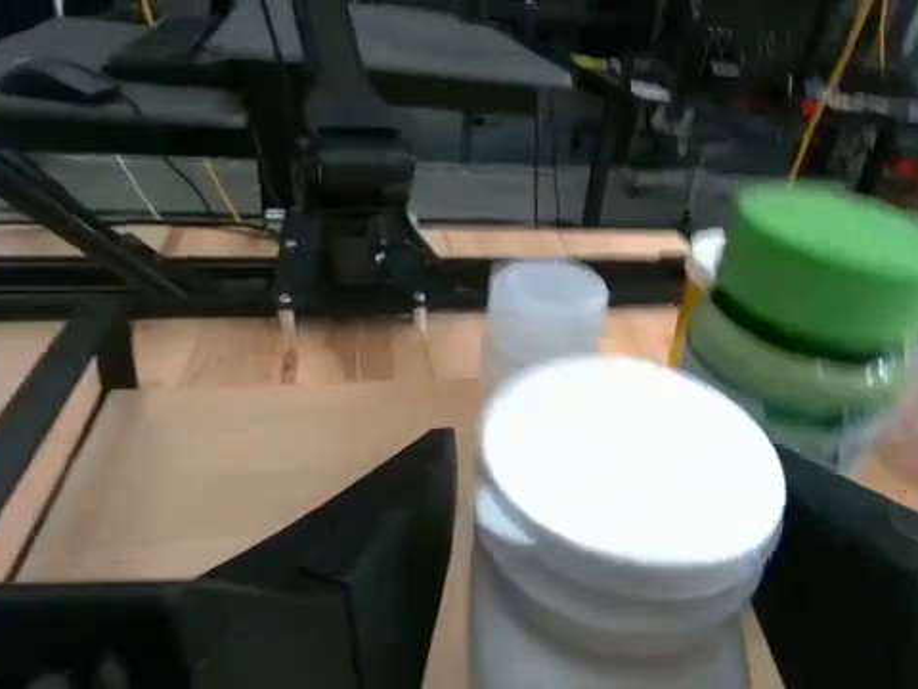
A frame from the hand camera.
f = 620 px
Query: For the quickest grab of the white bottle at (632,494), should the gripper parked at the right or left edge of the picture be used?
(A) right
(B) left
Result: A
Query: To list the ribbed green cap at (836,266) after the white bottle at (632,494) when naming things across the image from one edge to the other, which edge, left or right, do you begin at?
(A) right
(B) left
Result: B
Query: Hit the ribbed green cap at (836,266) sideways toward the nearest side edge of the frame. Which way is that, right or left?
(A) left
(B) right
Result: B
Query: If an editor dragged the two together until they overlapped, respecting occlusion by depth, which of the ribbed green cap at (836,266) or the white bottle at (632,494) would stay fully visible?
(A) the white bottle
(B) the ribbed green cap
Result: A
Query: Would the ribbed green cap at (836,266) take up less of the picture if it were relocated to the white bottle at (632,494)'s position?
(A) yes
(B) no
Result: B
